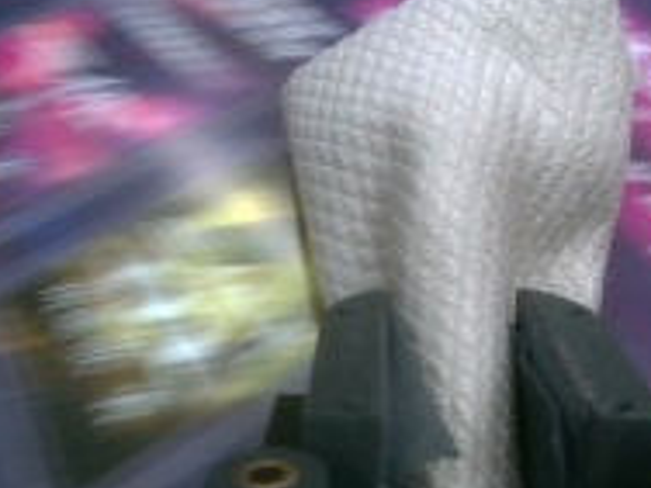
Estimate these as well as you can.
Please tell me the depth of the point at (576, 430) as seen from the camera.
1) 13.7 cm
2) 54.0 cm
3) 27.1 cm
4) 6.9 cm
4)
For this photo, is the point at (185, 126) or the point at (403, 410) closer to the camera?
1) the point at (403, 410)
2) the point at (185, 126)
1)
At what distance from the camera does the point at (289, 302) appear?
1) 36.5 cm
2) 6.9 cm
3) 20.9 cm
4) 12.0 cm
4)
Estimate the depth separation of the point at (119, 122) relative to the point at (465, 365).
1) 5.5 cm
2) 3.6 cm
1)
Kindly provide the distance between the point at (576, 430) and the point at (185, 126).
1) 9.2 cm
2) 14.5 cm
1)
Depth of the point at (607, 385) from the viewer?
1) 7.0 cm
2) 14.7 cm
3) 30.9 cm
4) 3.4 cm
1)
Please estimate how far the point at (403, 410) lies from the point at (289, 302).
1) 4.2 cm
2) 8.8 cm
1)
